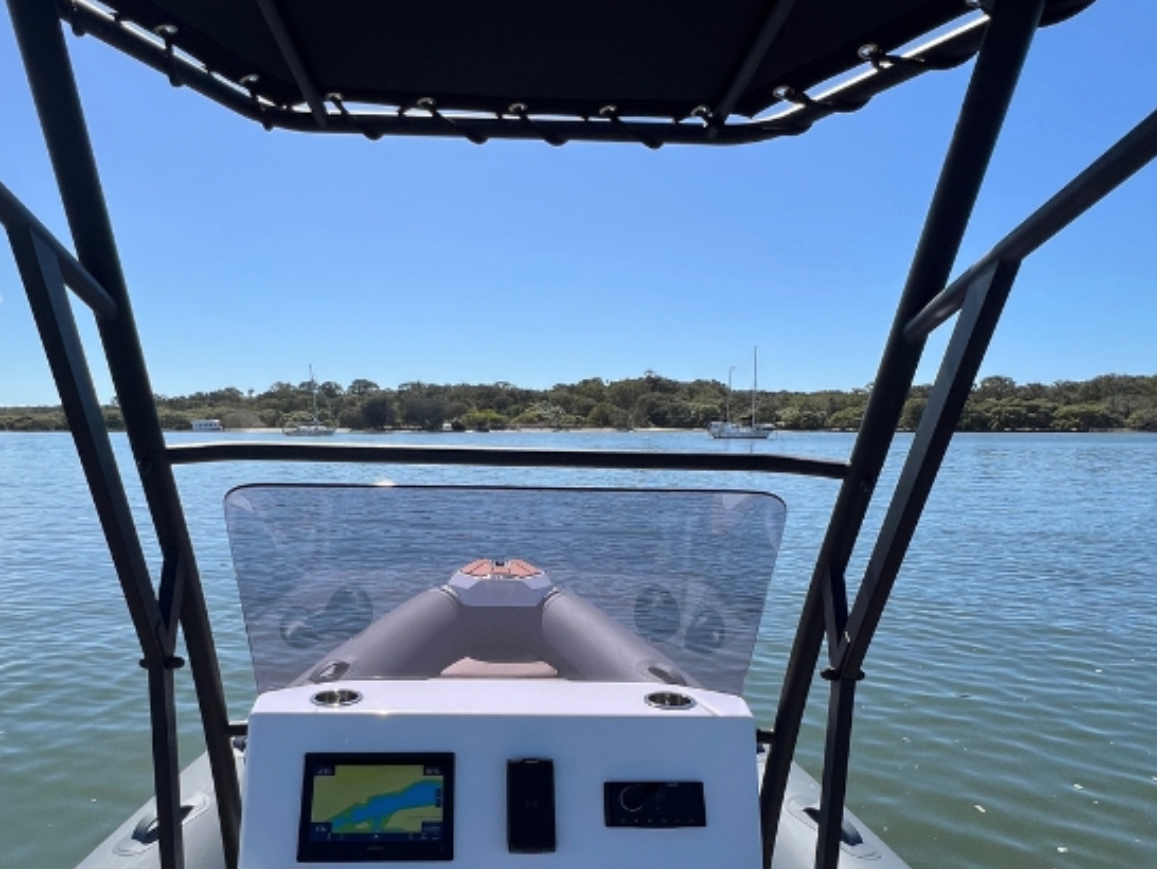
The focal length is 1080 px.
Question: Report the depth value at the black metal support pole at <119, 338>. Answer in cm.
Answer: Close to 157.6 cm.

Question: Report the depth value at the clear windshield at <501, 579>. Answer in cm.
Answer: Close to 207.9 cm.

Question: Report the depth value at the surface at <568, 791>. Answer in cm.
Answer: Close to 150.1 cm.

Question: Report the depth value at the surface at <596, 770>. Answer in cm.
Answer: Close to 151.2 cm.

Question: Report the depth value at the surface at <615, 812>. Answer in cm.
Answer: Close to 149.4 cm.

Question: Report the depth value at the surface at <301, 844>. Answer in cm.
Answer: Close to 146.9 cm.

